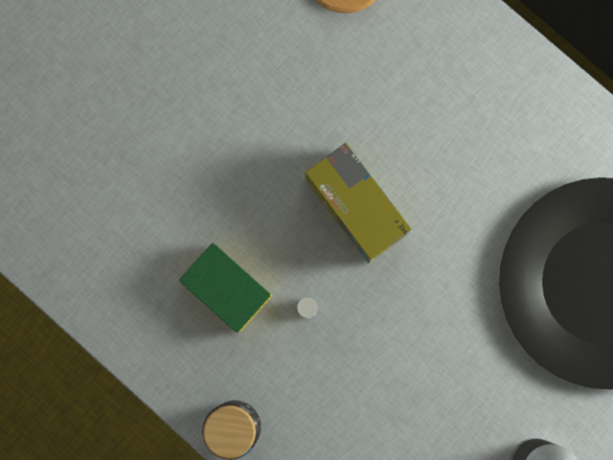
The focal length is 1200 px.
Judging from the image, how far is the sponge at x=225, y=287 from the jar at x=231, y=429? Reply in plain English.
Between the sponge at x=225, y=287 and the jar at x=231, y=429, the distance is 0.18m.
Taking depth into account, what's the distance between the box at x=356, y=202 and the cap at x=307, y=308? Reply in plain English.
The direct distance between the box at x=356, y=202 and the cap at x=307, y=308 works out to 0.15m.
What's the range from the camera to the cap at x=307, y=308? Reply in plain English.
From where the picture was taken, the cap at x=307, y=308 is about 1.48m away.
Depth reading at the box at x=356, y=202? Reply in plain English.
The box at x=356, y=202 appears at a camera distance of 1.45m.
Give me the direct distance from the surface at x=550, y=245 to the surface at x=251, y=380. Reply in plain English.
The 3D distance between the surface at x=550, y=245 and the surface at x=251, y=380 comes to 0.41m.
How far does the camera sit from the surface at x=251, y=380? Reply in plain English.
Seen from the camera, the surface at x=251, y=380 lies at a depth of 1.50m.
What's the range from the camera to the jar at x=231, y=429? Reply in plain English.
From where the picture was taken, the jar at x=231, y=429 is about 1.39m away.
